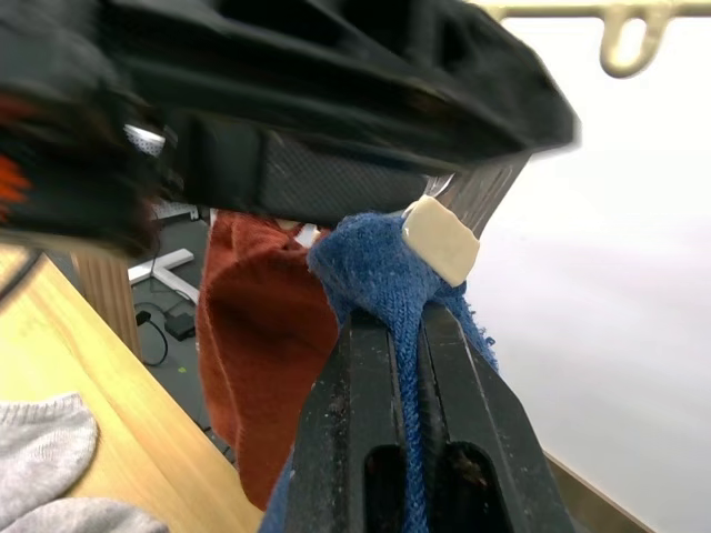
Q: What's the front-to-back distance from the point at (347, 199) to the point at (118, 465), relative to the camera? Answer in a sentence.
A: Measured from the camera, the point at (118, 465) sits behind the point at (347, 199) by 6.2 inches.
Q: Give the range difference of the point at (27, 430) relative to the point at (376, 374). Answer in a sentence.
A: With the point at (376, 374) set to zero depth, the point at (27, 430) sits at 7.5 inches.
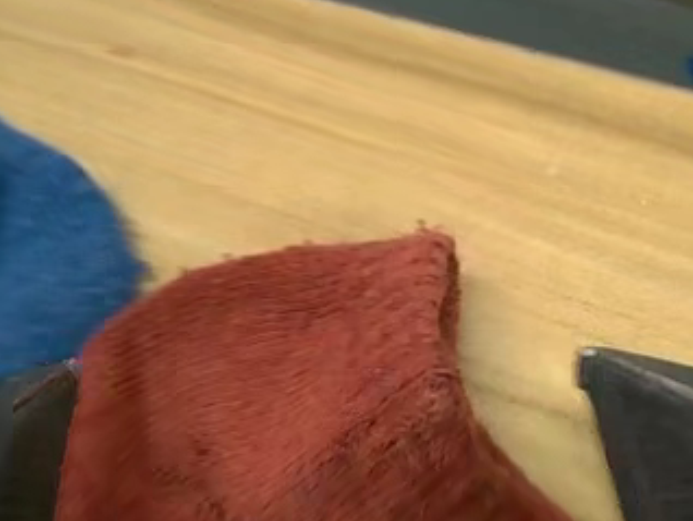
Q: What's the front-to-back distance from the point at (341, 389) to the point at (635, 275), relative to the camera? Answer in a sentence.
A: Measured from the camera, the point at (635, 275) sits behind the point at (341, 389) by 1.4 inches.
